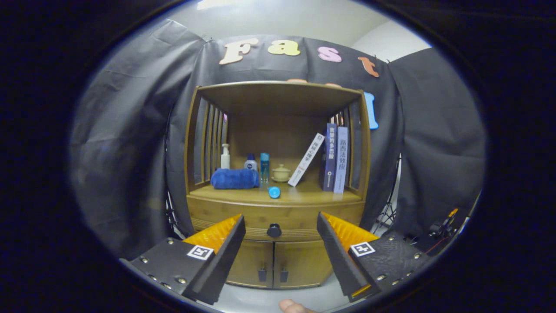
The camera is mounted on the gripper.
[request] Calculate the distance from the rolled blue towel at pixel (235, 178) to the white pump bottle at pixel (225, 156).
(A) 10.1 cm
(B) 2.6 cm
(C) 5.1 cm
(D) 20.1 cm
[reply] D
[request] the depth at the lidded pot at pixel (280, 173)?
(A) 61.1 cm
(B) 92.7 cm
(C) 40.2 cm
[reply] A
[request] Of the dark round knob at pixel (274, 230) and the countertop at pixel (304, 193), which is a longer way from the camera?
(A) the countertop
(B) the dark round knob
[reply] A
